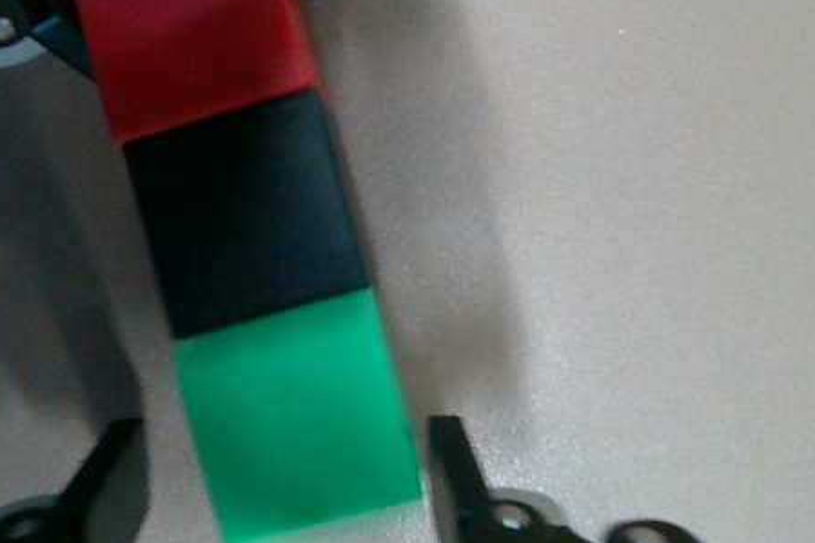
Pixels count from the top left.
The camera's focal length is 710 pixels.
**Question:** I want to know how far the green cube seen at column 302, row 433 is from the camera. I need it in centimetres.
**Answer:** 12.0

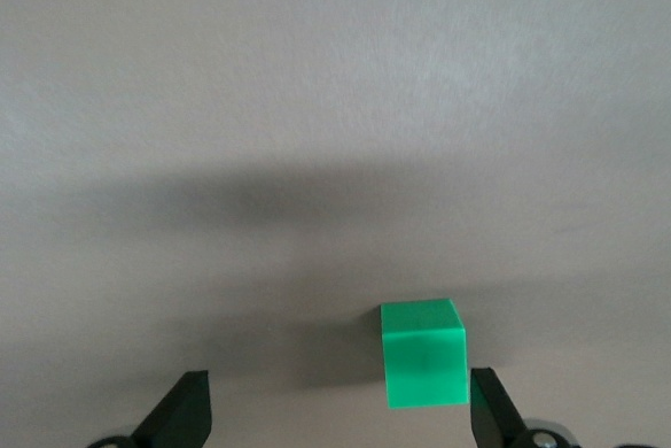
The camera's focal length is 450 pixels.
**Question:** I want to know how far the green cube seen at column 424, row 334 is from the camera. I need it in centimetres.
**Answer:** 18.4

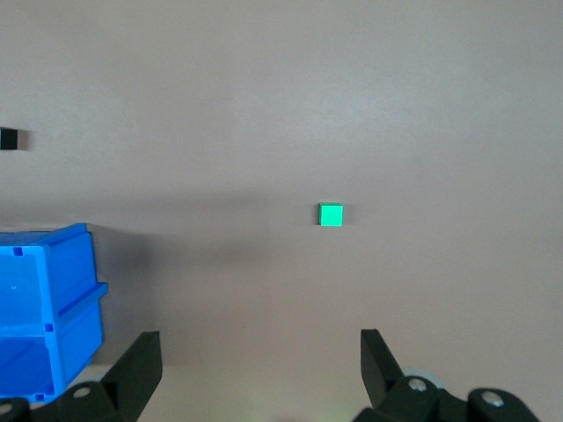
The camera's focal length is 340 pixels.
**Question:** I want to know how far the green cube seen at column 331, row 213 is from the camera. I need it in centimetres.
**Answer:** 57.5

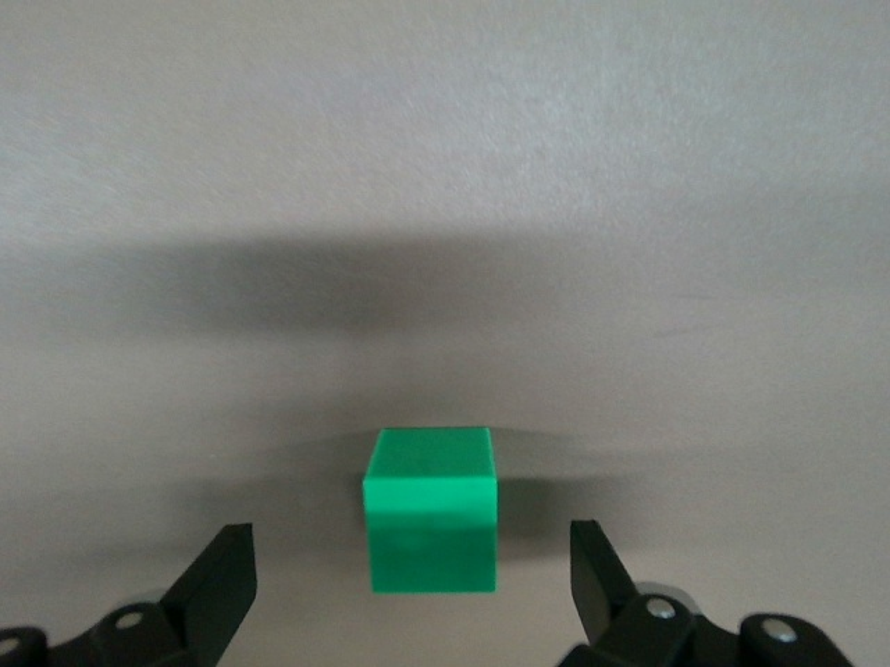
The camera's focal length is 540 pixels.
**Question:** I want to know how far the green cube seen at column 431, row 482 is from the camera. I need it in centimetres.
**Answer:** 13.7

